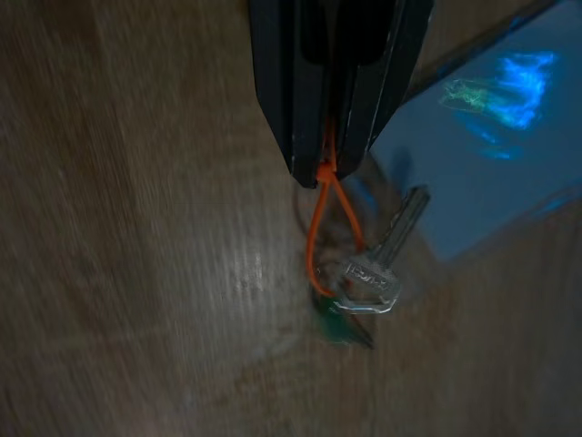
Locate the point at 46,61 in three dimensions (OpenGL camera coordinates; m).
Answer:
(-0.067, 0.045, -0.097)

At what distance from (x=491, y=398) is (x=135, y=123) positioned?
21.5 cm

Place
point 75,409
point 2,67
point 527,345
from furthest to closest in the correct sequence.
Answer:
point 527,345 > point 75,409 > point 2,67

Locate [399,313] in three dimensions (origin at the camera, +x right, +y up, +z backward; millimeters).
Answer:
(47, -38, -156)

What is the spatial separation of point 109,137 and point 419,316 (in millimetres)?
141

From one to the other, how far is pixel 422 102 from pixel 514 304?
0.112 m

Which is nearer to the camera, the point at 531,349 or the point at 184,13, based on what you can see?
the point at 184,13

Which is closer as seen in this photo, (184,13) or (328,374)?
(184,13)

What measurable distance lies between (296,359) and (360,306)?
0.039 m

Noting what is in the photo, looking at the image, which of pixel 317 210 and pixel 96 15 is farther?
pixel 317 210

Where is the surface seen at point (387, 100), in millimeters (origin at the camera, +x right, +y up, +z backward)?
(20, 26, -75)

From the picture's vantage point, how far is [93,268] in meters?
0.124

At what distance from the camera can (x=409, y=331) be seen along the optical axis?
16.3 cm

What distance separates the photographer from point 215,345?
0.481 ft

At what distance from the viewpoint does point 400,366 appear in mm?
170

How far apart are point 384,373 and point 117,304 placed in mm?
122

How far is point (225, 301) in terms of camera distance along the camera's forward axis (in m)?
0.139

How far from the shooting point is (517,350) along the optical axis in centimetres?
18.1

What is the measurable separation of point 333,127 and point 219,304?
8.5 centimetres

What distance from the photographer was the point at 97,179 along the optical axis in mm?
113

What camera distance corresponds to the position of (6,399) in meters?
0.138

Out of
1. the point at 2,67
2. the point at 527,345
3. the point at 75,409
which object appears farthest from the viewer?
the point at 527,345

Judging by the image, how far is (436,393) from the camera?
183 millimetres
